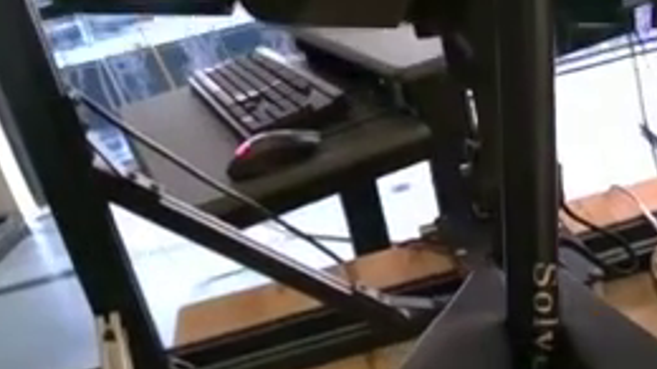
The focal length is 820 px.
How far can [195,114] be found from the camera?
1368 millimetres

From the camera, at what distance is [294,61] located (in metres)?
1.418

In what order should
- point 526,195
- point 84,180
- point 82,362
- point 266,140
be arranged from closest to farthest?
point 526,195 < point 84,180 < point 266,140 < point 82,362

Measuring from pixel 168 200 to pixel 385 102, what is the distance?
1.760 feet

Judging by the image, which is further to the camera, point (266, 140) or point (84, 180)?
point (266, 140)

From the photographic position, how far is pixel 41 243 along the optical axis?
11.779ft

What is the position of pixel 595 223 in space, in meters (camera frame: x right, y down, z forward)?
(0.282, 0.041, 0.837)

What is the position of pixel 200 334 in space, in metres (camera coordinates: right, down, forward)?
(-0.124, 0.150, 0.857)

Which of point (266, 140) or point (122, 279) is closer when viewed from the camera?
point (122, 279)

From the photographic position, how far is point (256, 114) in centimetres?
121.3

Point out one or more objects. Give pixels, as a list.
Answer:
- brush (511, 84)

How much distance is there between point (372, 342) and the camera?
766 millimetres

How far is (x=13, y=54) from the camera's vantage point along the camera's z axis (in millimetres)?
646

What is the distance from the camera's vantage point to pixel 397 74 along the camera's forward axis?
1081mm

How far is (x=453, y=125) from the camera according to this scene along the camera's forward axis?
1.070 metres

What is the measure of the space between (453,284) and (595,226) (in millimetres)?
161

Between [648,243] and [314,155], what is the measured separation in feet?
1.521

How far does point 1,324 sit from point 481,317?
315.2 centimetres
